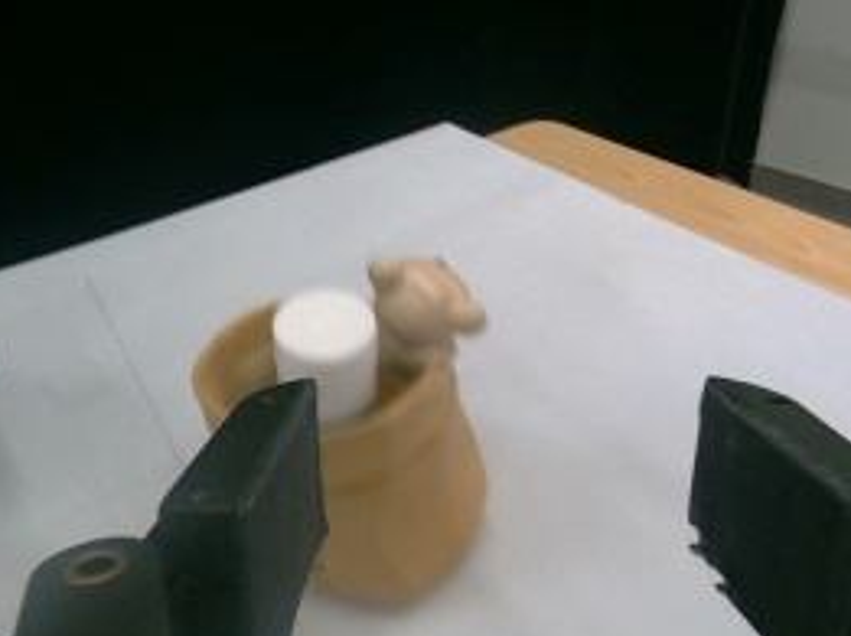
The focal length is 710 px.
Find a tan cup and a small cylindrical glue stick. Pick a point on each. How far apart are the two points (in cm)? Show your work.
Tan cup: pixel (405, 481), depth ≈ 19.8 cm
Small cylindrical glue stick: pixel (324, 318), depth ≈ 19.7 cm
Offset in the image plane ≈ 5.1 cm
Depth offset = 19.8 − 19.7 = 0.1 cm
Straight-line distance = √(offset in the image plane² + depth offset²) = √(5.1² + 0.1²) = 5.1 cm
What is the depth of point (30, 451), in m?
0.310
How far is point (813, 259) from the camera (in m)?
0.402
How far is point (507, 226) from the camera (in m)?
0.427
